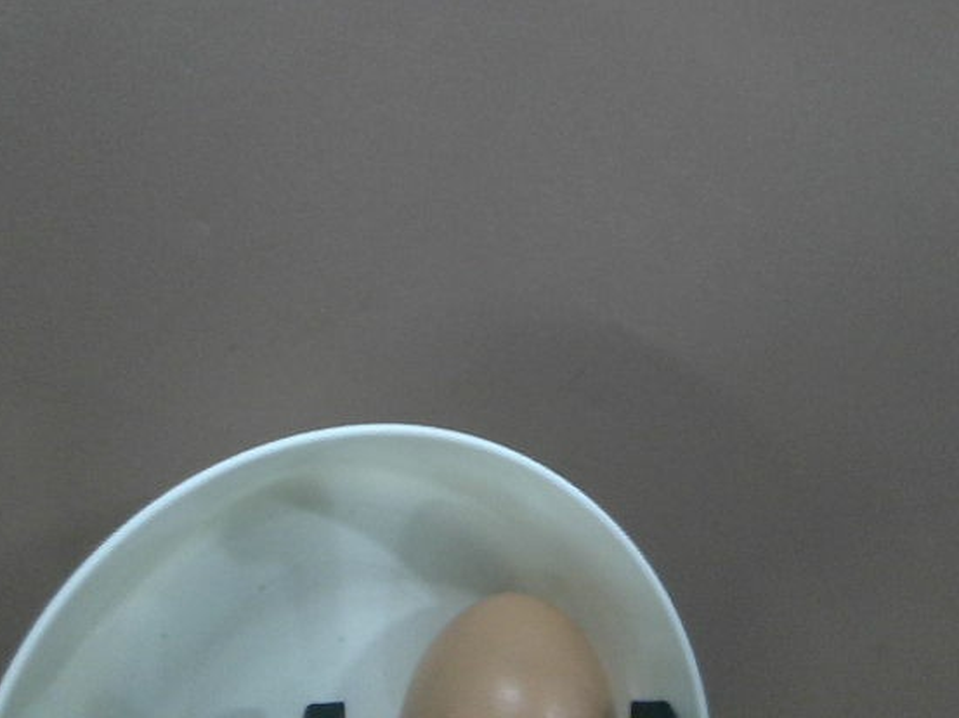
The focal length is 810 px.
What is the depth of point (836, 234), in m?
0.22
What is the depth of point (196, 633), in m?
0.16
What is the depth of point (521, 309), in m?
0.19
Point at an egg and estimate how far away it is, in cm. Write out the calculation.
Pixel: (507, 659)
Opposite edges: (425, 655), (597, 655)
Apparent size = 597 − 425 = 172 px
Real size ≈ 3.3 cm
Distance = focal length × real size / apparent size = 810 × 3.3 / 172 = 15.5 cm
